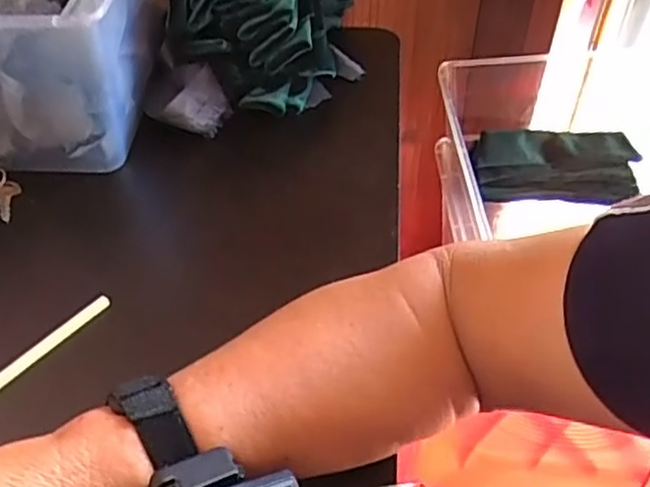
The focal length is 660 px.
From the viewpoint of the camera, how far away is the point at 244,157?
52.5 centimetres

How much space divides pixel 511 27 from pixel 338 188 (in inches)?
27.41

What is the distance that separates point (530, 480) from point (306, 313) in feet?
1.531

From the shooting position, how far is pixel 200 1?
50.4cm

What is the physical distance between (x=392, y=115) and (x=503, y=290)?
12.78 inches

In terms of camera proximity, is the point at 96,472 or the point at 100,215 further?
the point at 100,215

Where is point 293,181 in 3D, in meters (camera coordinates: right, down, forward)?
(-0.025, -0.049, 0.513)

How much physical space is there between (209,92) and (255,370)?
1.069ft

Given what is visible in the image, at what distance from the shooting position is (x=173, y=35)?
0.566 metres

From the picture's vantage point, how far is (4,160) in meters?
0.517

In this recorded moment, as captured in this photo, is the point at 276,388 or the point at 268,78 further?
the point at 268,78

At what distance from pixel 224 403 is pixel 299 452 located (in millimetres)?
43

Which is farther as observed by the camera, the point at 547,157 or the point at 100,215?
the point at 547,157

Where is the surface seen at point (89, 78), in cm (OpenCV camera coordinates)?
(-16.5, -11.5, 45.1)

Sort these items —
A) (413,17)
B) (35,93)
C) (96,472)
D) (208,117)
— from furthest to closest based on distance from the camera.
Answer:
(413,17)
(208,117)
(35,93)
(96,472)

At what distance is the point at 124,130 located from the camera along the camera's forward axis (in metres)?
0.510

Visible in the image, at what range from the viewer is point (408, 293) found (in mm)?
325

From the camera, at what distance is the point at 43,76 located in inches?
17.69

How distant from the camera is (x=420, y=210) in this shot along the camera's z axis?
1018mm

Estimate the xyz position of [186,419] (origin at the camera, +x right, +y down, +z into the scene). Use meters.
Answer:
(-0.059, 0.075, 0.277)

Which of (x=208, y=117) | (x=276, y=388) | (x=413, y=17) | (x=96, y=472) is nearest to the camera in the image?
(x=96, y=472)

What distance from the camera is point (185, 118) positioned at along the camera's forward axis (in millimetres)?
533

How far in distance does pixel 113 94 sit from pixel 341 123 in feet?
0.644
